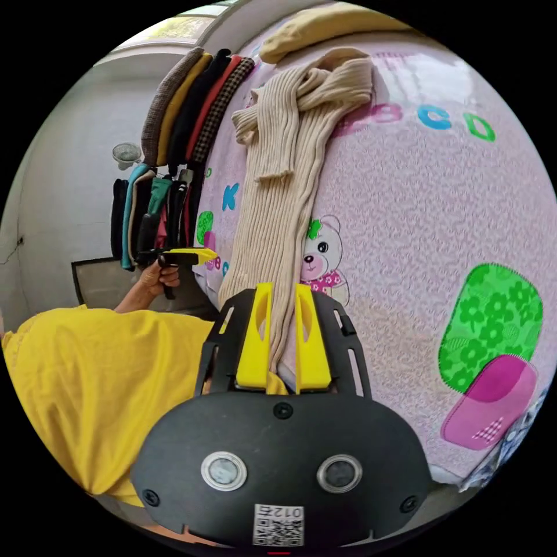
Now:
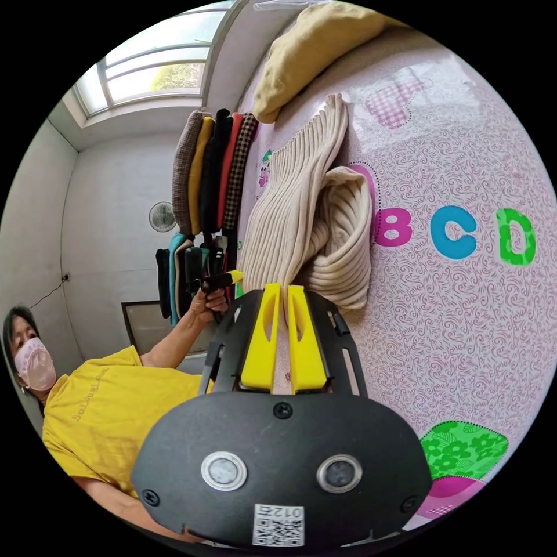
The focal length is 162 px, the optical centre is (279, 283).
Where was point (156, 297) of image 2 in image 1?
[108, 252]
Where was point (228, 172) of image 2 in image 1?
[210, 104]
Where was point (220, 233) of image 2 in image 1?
[186, 166]
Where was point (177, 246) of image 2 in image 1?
[138, 176]
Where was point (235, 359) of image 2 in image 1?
on the gripper
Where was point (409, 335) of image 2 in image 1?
[414, 177]
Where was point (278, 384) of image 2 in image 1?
hidden
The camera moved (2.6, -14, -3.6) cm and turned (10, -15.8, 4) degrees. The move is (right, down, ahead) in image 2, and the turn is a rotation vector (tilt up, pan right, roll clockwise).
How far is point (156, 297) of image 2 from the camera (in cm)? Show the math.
Match in image 1: (108, 252)
Lens distortion: too large to triangulate
Depth ~ 176.1 cm
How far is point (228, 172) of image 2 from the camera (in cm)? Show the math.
Match in image 1: (210, 104)
Lens distortion: too large to triangulate
Depth ~ 58.8 cm
